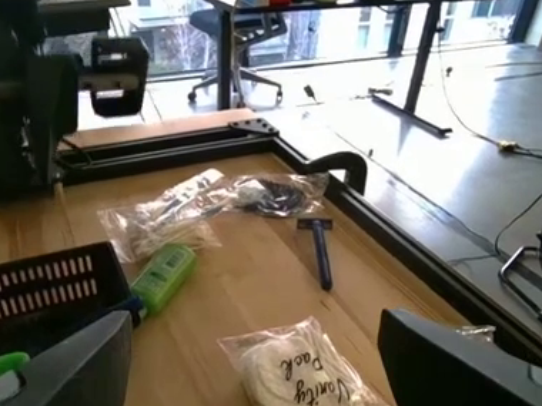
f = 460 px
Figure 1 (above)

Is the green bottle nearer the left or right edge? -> left
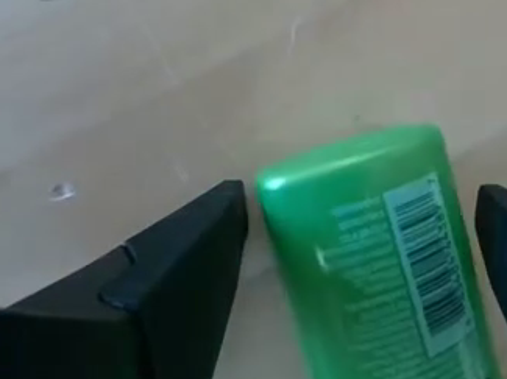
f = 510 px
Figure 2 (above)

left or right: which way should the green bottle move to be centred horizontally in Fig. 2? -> left
